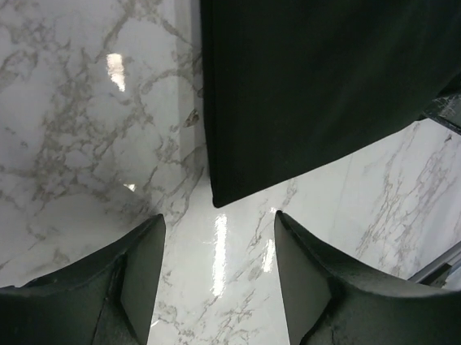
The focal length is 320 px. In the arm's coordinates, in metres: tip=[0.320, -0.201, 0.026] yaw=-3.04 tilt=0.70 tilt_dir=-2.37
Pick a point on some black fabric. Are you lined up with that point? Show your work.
Black fabric: pixel (318, 71)
Where the gripper would land if lowered vertically: (198, 205)
Gap right in the picture ≈ 0.066 m
Gap up in the picture ≈ 0.062 m
Picture right, in the arm's axes = (cos(yaw), sin(yaw)) = (cos(-3.04), sin(-3.04)) = (-0.995, -0.101)
Picture up, in the arm's axes = (-sin(yaw), cos(yaw)) = (0.101, -0.995)
Move = gap right × picture right + gap up × picture up = 0.066 × (-0.995, -0.101) + 0.062 × (0.101, -0.995) = (-0.059, -0.068) m
Target = tip + move = (0.320, -0.201) + (-0.059, -0.068) = (0.261, -0.269) m
Length of the move = √((-0.059)² + (-0.068)²) = 0.090 m
Lined up (within 0.02 m)? 0.090 ≥ 0.02, so no
